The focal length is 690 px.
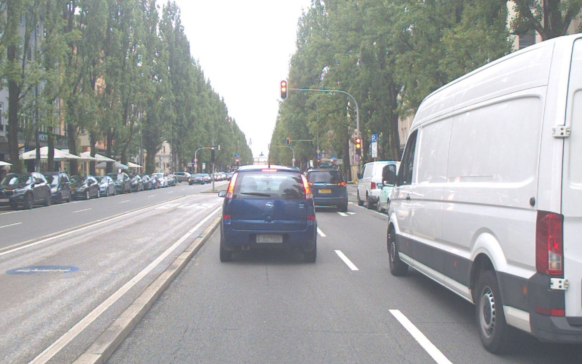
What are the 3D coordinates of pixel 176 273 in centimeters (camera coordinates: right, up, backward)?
(-162, -123, -972)

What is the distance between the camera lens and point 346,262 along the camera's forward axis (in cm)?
1156

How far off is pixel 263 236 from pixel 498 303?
5.84m

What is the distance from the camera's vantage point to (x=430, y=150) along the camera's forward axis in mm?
8465

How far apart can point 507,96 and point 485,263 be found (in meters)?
1.51

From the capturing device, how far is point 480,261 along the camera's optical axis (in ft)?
21.1

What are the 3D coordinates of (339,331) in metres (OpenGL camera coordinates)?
(0.46, -1.38, -6.65)

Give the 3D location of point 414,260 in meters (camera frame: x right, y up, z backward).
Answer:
(1.64, -1.00, -9.20)

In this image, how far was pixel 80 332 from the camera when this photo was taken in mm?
5980

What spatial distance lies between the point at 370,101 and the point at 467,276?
44.9 meters

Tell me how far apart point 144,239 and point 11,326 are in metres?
8.08

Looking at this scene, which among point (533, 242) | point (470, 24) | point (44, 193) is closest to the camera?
point (533, 242)

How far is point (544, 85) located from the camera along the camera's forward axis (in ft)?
17.2

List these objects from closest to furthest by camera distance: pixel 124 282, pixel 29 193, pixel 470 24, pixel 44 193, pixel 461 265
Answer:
pixel 461 265 < pixel 124 282 < pixel 470 24 < pixel 29 193 < pixel 44 193

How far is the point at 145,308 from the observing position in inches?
283

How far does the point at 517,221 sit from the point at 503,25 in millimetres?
20868

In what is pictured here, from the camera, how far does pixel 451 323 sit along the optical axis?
7047 mm

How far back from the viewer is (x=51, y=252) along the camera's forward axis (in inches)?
470

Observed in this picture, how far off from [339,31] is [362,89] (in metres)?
13.9

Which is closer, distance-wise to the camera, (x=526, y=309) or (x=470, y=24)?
(x=526, y=309)

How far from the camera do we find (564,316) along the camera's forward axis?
4.85 meters

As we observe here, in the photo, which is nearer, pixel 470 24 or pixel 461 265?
pixel 461 265

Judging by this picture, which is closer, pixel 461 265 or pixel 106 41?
pixel 461 265
